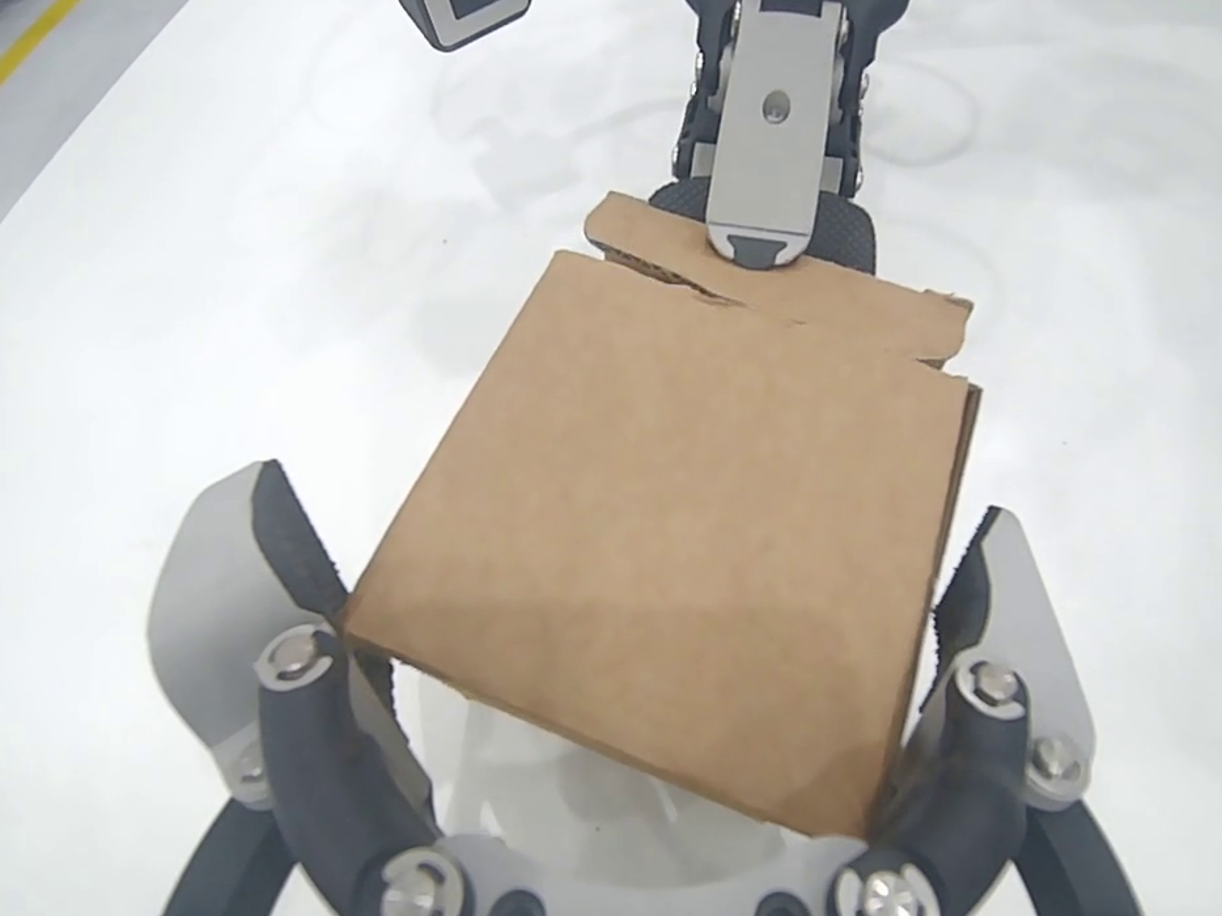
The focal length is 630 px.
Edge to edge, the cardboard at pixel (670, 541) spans 8.4 centimetres.
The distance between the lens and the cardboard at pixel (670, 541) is 9.9 centimetres.
